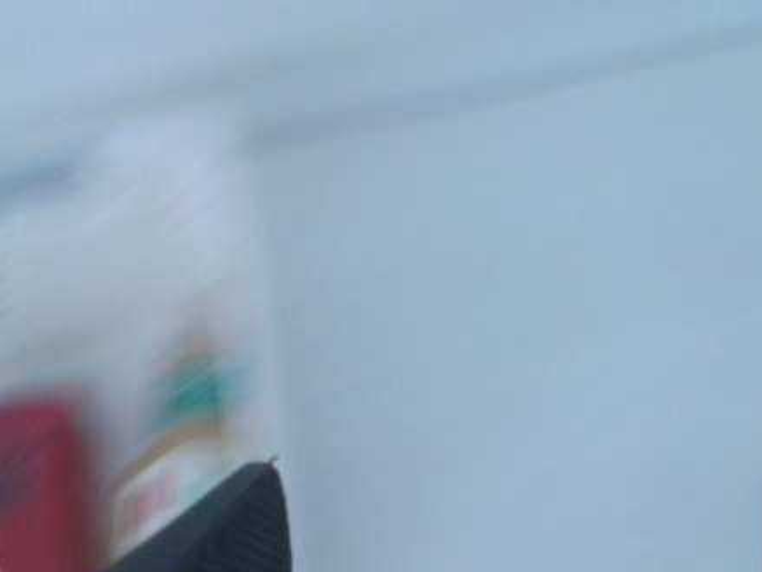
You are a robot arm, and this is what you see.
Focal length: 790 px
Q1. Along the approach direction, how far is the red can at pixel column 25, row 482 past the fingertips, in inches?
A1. 9.3

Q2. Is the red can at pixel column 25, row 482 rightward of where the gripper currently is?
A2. No

